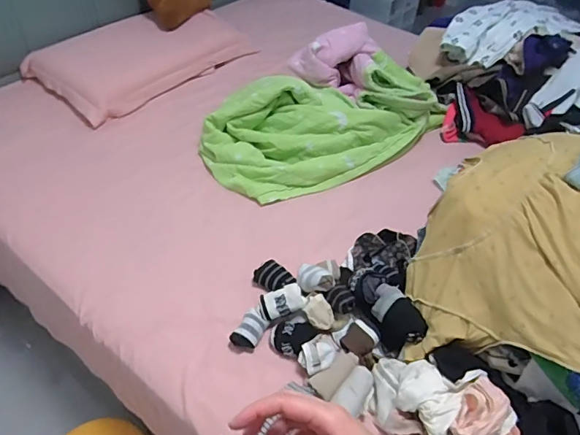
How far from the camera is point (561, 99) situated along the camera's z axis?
1346mm

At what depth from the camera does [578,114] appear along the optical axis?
1351mm

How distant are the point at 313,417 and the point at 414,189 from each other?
4.240 feet

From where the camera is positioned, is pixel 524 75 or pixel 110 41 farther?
pixel 110 41

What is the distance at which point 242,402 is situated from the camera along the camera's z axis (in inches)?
32.93

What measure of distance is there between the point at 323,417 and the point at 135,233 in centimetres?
91.9

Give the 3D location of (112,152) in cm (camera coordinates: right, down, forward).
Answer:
(-53.1, -19.5, 133.8)

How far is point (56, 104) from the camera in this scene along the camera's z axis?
144.4 cm

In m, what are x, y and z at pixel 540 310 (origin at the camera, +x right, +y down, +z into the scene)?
(0.406, 0.151, 0.727)

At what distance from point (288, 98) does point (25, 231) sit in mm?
787

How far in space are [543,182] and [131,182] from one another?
102.0 cm

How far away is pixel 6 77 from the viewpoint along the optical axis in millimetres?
1479

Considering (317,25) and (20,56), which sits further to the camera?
(317,25)

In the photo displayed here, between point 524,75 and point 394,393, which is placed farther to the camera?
point 524,75

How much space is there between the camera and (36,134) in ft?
4.455

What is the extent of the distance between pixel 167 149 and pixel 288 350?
762mm

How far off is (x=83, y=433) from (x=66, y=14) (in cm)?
132.0

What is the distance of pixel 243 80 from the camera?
1554 millimetres

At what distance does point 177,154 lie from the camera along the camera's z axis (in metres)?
1.342

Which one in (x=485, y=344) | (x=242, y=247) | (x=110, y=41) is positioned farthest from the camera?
(x=110, y=41)

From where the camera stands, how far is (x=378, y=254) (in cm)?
102.9

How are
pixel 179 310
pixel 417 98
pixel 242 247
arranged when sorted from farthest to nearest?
pixel 417 98, pixel 242 247, pixel 179 310

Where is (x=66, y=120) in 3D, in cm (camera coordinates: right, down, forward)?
(-69.9, -30.3, 140.2)
